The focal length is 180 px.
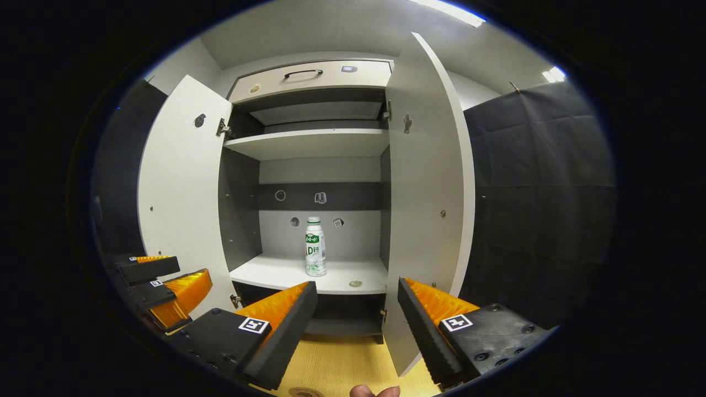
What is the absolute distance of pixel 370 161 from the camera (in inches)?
27.51

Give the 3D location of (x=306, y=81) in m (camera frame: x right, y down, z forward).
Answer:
(-0.130, -0.379, 0.364)

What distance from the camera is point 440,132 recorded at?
170 mm

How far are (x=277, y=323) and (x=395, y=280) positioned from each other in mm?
327

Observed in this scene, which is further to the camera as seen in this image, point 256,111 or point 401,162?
point 256,111

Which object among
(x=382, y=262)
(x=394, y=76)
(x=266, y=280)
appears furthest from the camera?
(x=382, y=262)

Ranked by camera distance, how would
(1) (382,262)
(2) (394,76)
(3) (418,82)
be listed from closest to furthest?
(3) (418,82) → (2) (394,76) → (1) (382,262)

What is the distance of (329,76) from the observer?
0.37 meters

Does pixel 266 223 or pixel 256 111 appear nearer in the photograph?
pixel 256 111

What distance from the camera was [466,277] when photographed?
894 millimetres

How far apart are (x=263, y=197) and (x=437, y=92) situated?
2.309 ft

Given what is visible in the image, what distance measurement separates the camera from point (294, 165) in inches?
26.36

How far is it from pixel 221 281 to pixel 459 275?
51.9 cm

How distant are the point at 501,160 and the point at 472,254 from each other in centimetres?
66.5

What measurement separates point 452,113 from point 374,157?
575 millimetres

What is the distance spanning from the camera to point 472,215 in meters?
0.14

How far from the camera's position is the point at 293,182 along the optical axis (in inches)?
26.51

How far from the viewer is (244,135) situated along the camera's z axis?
0.47 metres

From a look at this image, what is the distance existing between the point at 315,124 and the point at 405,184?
53.0 cm

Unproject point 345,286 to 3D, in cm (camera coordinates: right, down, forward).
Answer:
(-2.5, 26.4, 43.5)

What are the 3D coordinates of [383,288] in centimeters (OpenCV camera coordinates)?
(7.9, 26.4, 42.3)

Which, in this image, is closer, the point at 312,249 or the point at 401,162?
the point at 401,162

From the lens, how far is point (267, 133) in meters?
0.62
